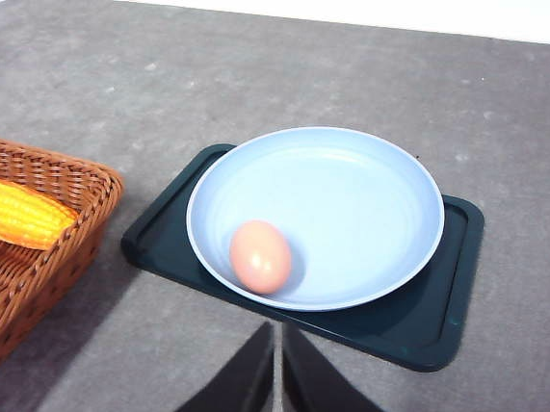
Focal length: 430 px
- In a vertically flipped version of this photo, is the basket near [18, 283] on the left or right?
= left
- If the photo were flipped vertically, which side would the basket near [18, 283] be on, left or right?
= left
